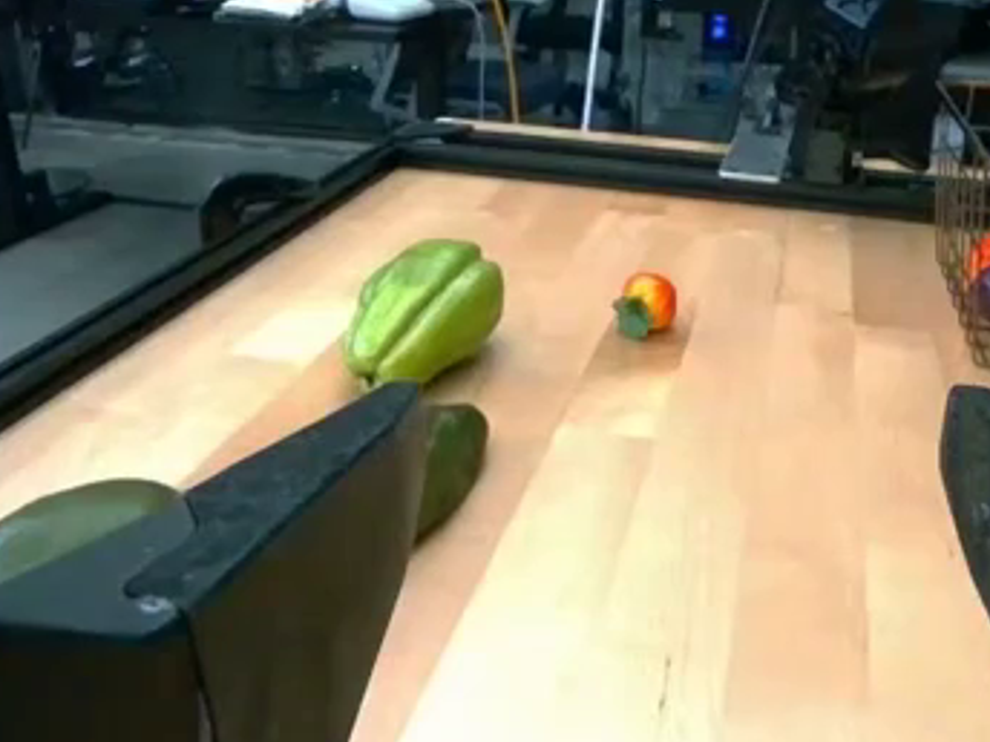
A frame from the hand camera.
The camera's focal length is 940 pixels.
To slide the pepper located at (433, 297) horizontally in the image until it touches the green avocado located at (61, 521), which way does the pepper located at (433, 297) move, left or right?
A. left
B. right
A
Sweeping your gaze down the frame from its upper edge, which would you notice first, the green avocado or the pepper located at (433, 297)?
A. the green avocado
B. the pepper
B
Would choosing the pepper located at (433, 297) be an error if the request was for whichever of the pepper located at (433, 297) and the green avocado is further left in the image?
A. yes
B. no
A
